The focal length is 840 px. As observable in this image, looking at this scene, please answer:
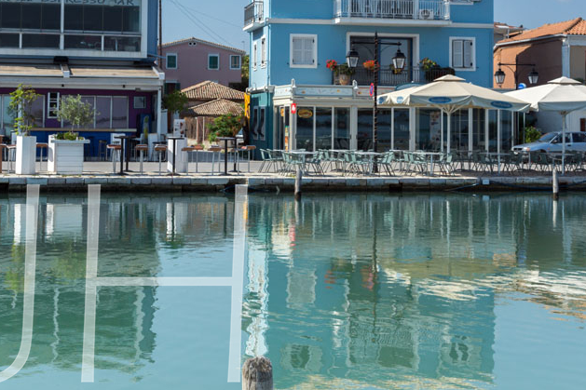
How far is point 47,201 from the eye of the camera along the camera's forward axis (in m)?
20.7

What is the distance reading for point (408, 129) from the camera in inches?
1330

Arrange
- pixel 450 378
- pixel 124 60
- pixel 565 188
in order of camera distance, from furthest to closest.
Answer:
pixel 124 60 → pixel 565 188 → pixel 450 378

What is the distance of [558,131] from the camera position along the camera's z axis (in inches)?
1333

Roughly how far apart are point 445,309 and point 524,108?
681 inches

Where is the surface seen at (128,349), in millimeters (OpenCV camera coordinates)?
(-1673, 1569, 8492)

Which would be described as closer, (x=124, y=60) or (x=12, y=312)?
(x=12, y=312)

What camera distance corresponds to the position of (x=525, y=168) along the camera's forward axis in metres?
28.9

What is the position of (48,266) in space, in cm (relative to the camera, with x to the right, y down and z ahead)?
(-368, 108, 1252)

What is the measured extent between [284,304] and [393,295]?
1.55 m

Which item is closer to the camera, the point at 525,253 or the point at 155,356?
the point at 155,356

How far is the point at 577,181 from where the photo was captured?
2626cm

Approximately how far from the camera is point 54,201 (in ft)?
68.3

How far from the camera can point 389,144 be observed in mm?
33570

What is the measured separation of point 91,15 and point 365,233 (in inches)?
770

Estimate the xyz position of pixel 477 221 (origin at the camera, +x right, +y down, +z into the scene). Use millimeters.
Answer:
(4099, 576, 18948)

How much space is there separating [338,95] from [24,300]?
23.1m

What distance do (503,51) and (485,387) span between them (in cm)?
3914

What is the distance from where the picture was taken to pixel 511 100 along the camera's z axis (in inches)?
1029

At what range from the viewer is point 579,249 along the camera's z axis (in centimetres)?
1508

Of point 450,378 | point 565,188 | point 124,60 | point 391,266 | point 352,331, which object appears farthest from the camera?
point 124,60

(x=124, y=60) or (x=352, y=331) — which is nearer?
(x=352, y=331)

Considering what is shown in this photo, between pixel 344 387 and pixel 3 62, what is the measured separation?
87.8 feet
